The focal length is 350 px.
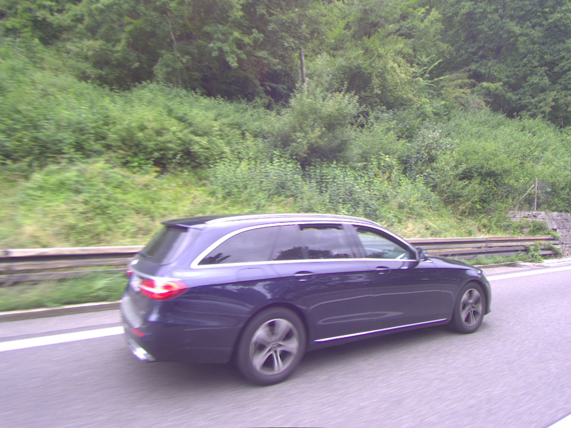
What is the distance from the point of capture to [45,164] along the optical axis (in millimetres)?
8674

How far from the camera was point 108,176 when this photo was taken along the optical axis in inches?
340

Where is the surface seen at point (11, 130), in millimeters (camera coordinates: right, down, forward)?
(-6891, -2026, 8938)

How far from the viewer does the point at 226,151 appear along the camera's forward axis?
11734 millimetres

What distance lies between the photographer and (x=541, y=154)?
16.2 meters

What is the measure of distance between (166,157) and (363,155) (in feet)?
26.5

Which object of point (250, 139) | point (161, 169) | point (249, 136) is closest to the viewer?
point (161, 169)

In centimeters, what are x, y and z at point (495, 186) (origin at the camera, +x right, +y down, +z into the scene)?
(883, -113, 1466)

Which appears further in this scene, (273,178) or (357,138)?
(357,138)

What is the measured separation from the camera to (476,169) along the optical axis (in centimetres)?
1489

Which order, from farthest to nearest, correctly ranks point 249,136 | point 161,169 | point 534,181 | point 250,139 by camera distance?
1. point 534,181
2. point 250,139
3. point 249,136
4. point 161,169

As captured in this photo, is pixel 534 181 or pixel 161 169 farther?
pixel 534 181

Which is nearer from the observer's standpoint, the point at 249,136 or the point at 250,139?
the point at 249,136

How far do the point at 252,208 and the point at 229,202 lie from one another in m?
0.70

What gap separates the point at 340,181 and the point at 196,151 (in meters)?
5.05

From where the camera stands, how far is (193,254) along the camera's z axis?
3854 millimetres

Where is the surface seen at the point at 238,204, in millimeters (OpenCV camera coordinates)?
(-1346, -264, 10103)

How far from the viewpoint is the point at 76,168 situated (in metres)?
8.56

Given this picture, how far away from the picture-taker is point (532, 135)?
1971 cm

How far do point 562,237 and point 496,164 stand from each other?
3.79m

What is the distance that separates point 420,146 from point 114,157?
42.5 ft

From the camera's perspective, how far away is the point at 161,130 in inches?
419

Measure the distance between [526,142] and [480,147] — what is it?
14.0ft
